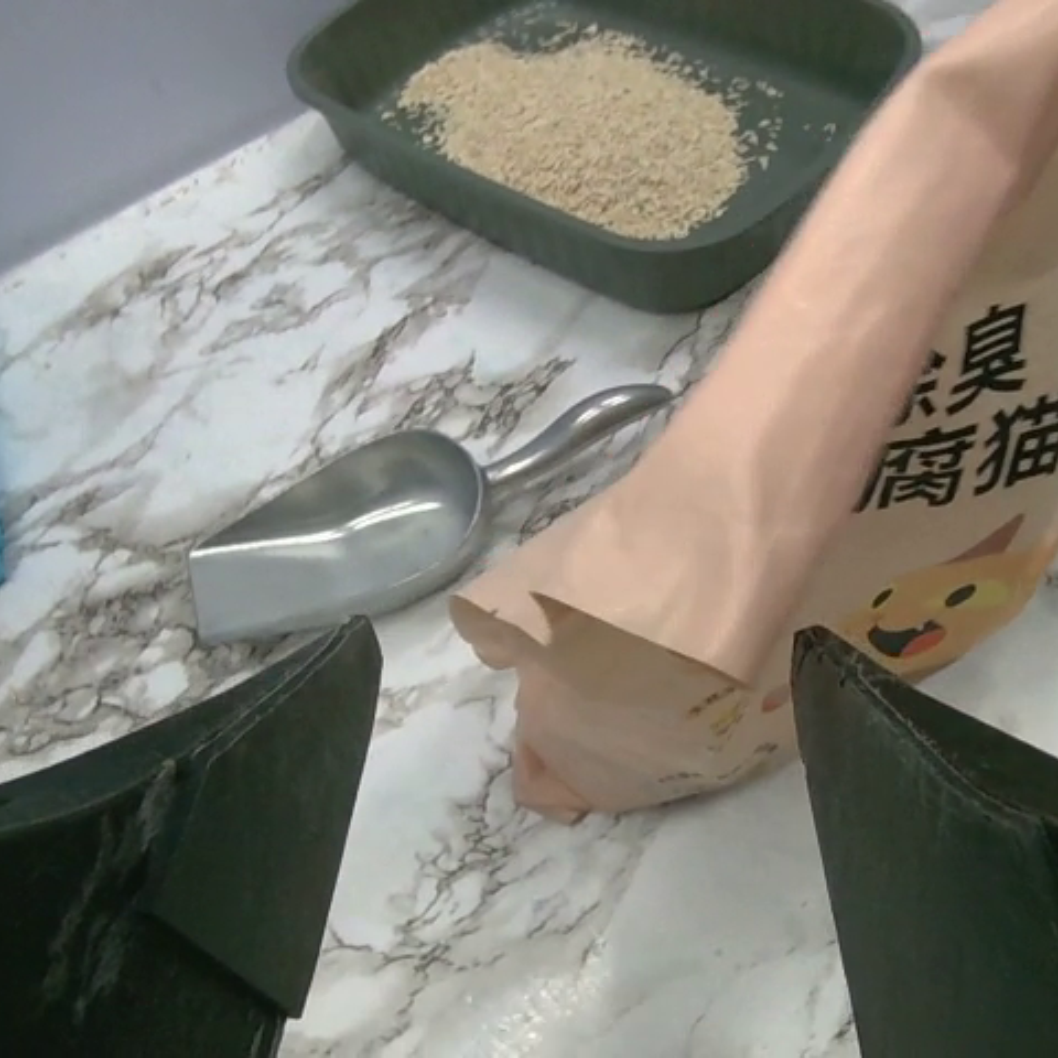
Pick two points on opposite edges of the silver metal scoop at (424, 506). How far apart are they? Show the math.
Physical size ≈ 23.2 cm
Edge pixels: (196, 614), (669, 392)
Size in the image = sqrt((669 - 196)^2 + (614 - 392)^2) = 523 px
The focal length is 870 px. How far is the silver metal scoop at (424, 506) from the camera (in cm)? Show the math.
Distance = focal length * physical size / size in the image = 870 * 23.2 / 523 = 38.6 cm
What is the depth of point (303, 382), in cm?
48.1
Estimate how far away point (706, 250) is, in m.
0.421
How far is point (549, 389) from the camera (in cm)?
46.0
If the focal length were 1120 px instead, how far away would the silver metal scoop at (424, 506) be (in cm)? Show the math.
Distance = focal length * physical size / size in the image = 1120 * 23.2 / 523 = 49.7 cm
